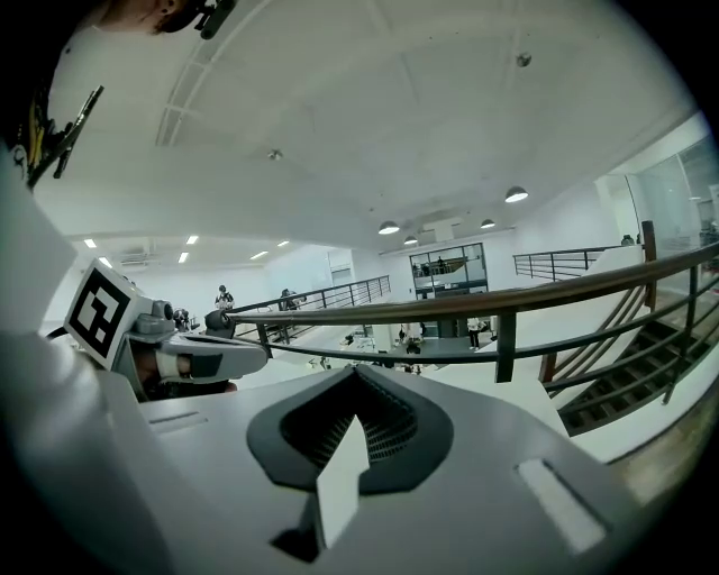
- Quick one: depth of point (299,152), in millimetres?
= 2593
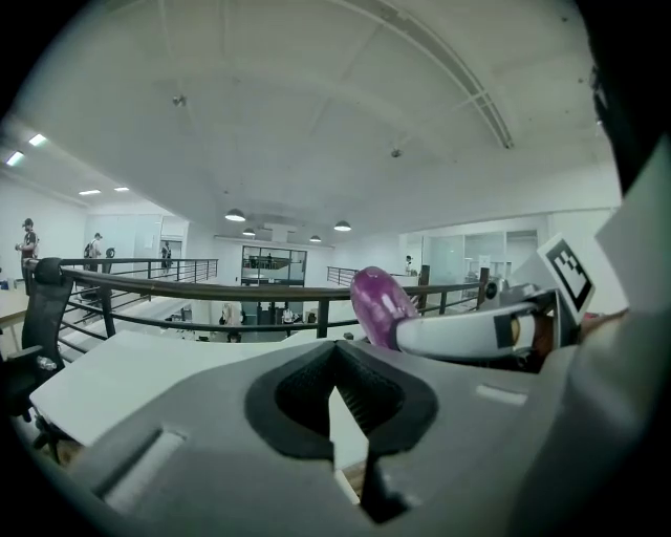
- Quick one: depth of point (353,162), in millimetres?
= 3517
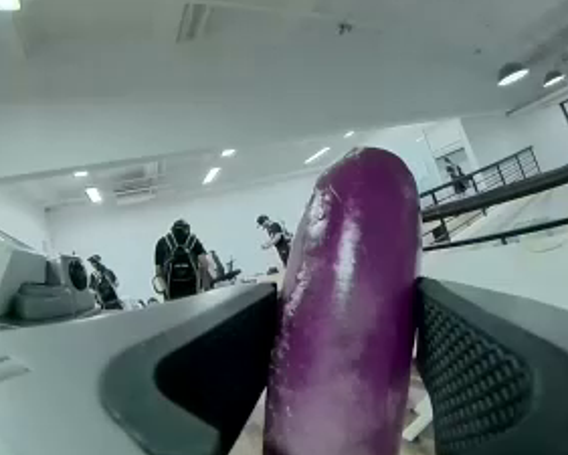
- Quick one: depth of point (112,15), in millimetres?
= 2465
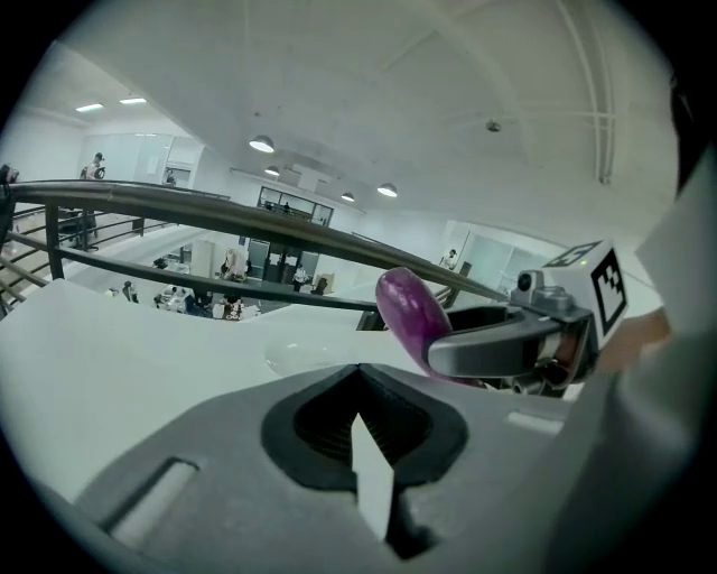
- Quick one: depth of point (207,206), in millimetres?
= 310
